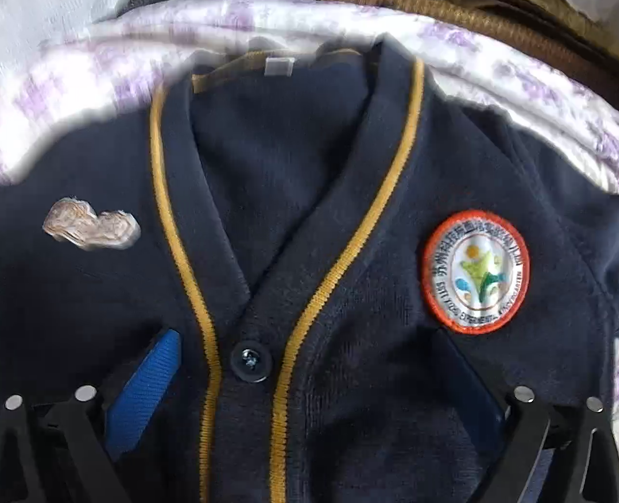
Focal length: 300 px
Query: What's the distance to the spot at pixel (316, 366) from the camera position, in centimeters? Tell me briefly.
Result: Measured from the camera, the spot at pixel (316, 366) is 9.1 cm away.
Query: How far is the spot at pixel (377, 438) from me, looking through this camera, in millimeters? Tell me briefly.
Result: From the lens, the spot at pixel (377, 438) is about 81 mm away.
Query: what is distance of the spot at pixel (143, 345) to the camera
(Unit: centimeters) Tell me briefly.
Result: The camera is separated from the spot at pixel (143, 345) by 9.4 cm.
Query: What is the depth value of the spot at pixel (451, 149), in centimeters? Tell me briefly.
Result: From the viewpoint of this photo, the spot at pixel (451, 149) is 12.2 cm away.
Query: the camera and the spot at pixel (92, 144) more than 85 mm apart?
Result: Yes.
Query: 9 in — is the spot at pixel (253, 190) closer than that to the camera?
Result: Yes.
